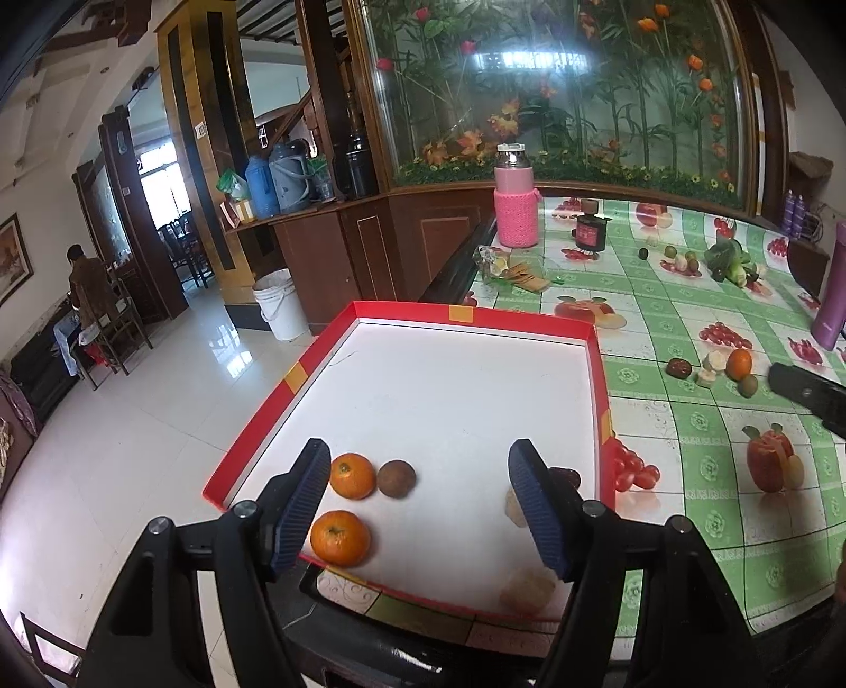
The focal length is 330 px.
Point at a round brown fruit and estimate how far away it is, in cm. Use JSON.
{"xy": [395, 479], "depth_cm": 19.3}
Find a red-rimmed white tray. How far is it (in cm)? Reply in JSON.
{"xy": [436, 388], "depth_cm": 28.0}
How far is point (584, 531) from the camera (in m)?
0.07
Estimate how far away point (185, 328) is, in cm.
243.8
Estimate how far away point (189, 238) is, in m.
3.03
